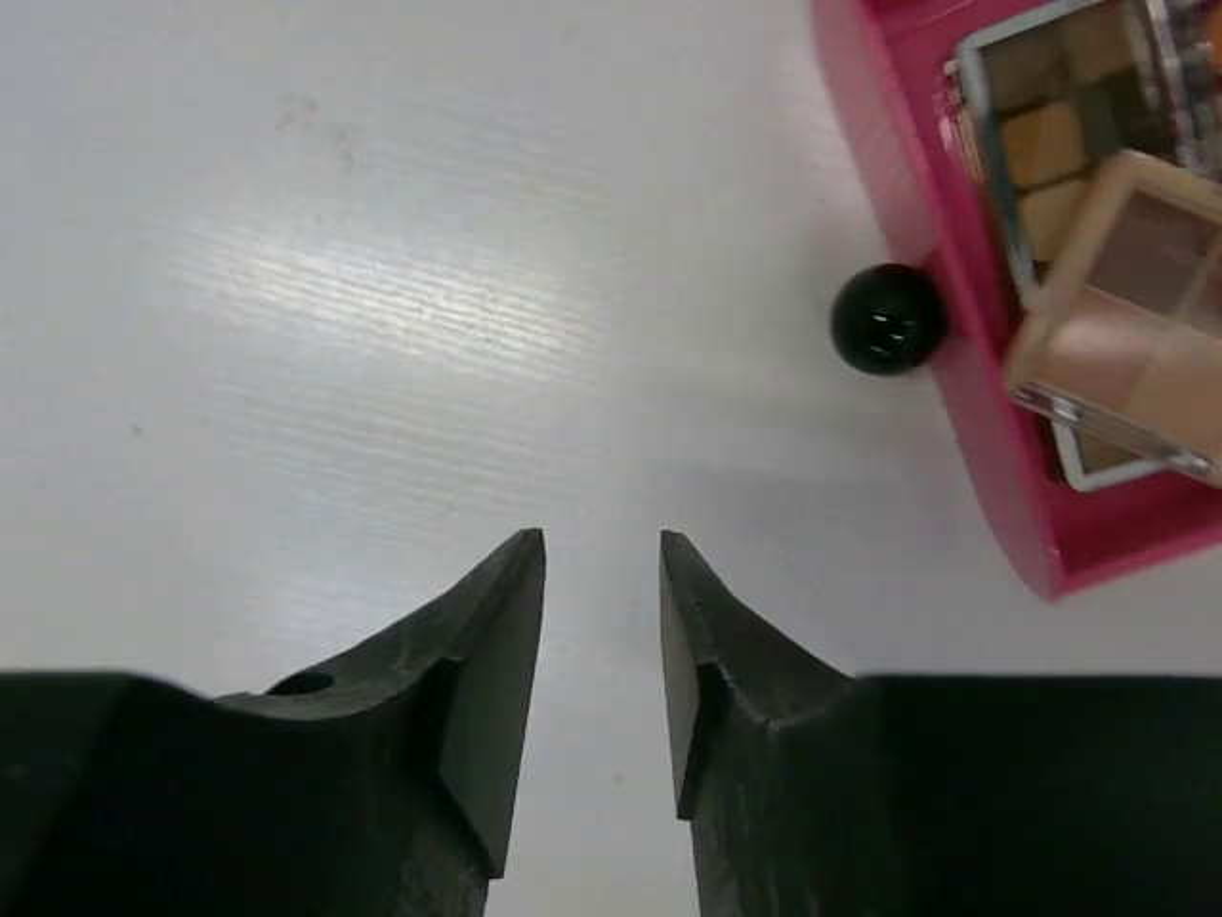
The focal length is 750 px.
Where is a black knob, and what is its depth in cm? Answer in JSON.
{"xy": [888, 318], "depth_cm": 19.2}
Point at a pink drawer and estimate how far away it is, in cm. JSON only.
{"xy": [955, 363], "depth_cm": 20.2}
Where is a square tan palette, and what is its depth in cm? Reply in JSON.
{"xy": [1127, 316], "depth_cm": 19.3}
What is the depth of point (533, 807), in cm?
25.7
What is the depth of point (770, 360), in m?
0.230
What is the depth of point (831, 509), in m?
0.237
